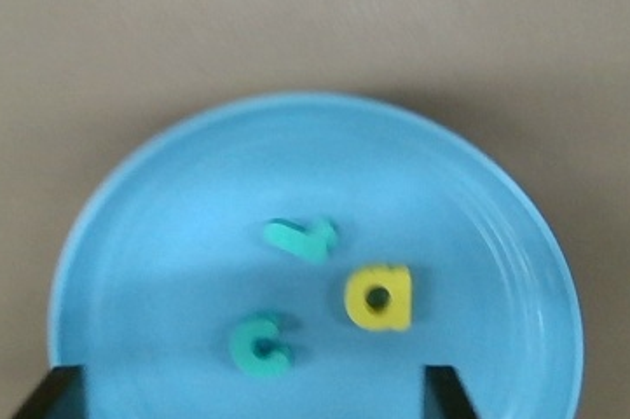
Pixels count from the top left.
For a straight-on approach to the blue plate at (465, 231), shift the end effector 7 cm right and 2 cm up.
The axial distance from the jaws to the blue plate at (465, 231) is 9 cm.
